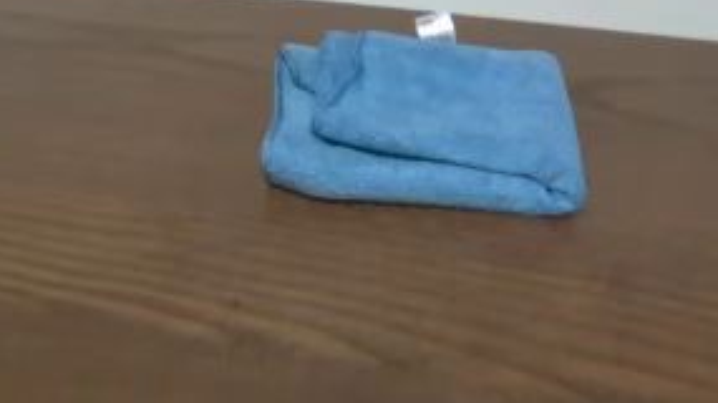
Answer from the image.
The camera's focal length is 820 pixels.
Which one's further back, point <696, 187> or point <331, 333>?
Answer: point <696, 187>
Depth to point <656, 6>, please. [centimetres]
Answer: ~61.2 centimeters
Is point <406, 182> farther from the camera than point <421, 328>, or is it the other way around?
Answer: point <406, 182>
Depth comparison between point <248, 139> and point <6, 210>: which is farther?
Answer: point <248, 139>
